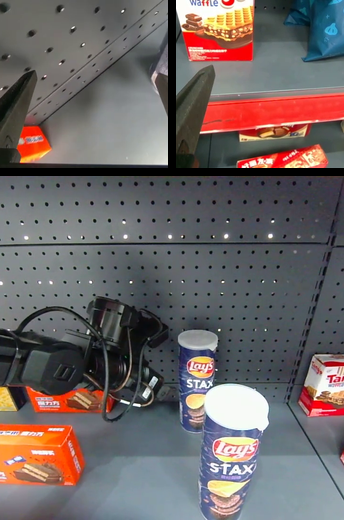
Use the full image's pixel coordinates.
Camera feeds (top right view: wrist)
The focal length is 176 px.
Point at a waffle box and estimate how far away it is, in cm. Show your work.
Position in the image: (218, 17)
Endpoints: (179, 20), (253, 20)
Span in pixels = 253 - 179 = 74 px
Actual span: about 9.6 cm
Distance = focal length * actual span / span in pixels = 176 * 9.6 / 74 = 22.8 cm
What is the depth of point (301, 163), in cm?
46.6
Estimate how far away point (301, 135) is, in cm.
64.0
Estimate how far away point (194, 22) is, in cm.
22.9
